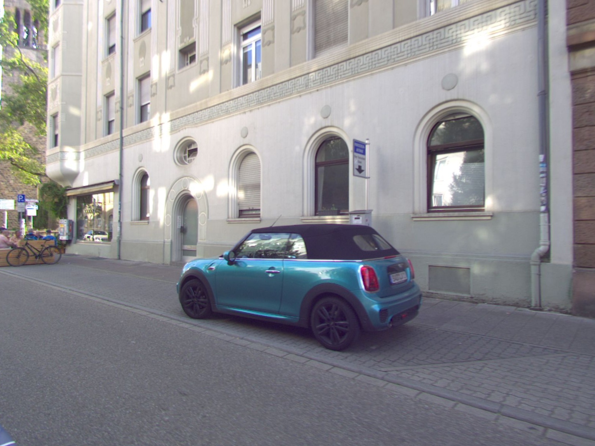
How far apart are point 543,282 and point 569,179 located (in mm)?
1610

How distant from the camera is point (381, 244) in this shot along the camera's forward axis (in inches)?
215

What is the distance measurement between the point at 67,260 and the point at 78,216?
10.7 feet

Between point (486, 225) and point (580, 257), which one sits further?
point (486, 225)

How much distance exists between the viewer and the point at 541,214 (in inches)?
258

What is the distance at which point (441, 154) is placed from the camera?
8246 mm

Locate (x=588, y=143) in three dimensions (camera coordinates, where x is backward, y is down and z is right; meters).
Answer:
(-6.04, -1.17, 4.41)

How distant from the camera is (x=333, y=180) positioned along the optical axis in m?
11.5

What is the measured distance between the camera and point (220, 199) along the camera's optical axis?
468 inches

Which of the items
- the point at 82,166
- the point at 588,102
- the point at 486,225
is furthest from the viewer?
the point at 82,166

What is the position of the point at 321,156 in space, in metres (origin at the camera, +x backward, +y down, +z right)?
(-10.22, -1.70, 0.63)

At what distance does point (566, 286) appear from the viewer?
618cm

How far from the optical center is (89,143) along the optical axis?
18.4 meters

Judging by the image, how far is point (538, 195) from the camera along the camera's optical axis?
6.55 meters

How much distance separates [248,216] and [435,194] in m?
5.51

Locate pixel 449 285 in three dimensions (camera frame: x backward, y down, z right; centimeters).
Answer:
(-742, 114, 285)

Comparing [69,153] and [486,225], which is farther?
[69,153]

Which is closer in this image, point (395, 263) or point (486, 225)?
point (395, 263)

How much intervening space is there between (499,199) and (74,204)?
64.7ft

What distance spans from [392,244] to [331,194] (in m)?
6.23

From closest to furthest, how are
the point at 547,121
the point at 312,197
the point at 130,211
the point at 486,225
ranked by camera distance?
1. the point at 547,121
2. the point at 486,225
3. the point at 312,197
4. the point at 130,211

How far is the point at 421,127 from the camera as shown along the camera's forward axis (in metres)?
7.91

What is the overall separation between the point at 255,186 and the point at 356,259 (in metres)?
7.33
